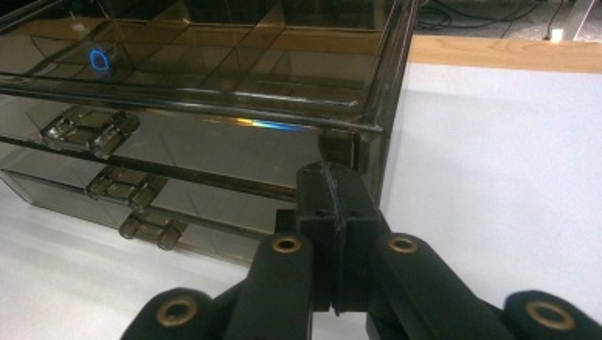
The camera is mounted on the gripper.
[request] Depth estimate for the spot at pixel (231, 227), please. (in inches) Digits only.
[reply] 6.0
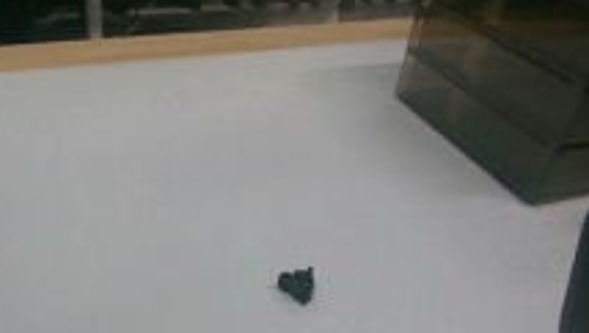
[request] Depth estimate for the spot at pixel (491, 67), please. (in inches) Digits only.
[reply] 13.7
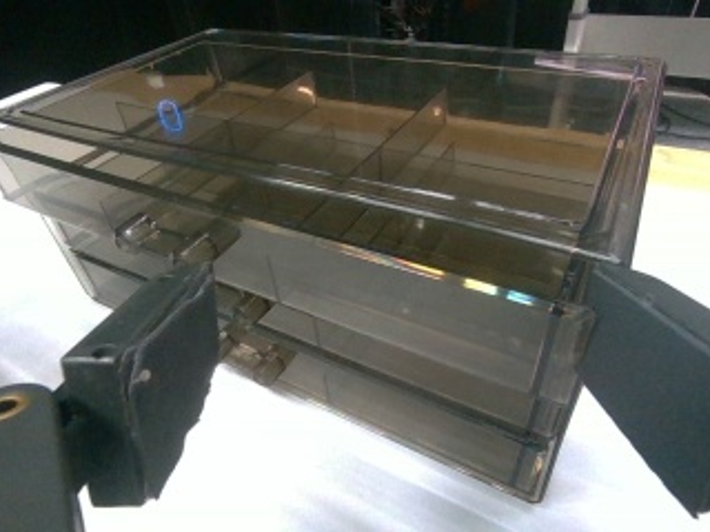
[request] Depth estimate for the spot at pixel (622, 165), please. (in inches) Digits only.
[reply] 4.4
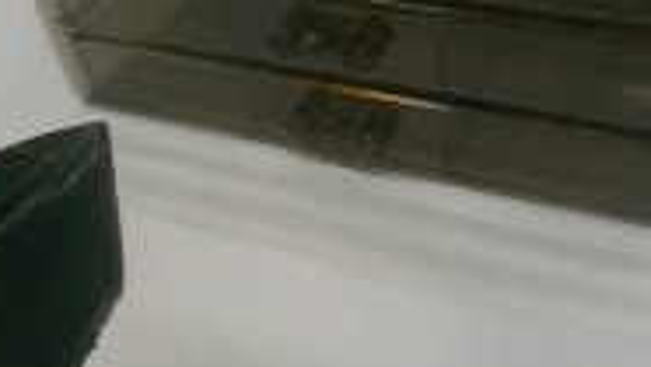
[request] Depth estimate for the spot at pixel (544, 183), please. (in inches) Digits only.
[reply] 9.1
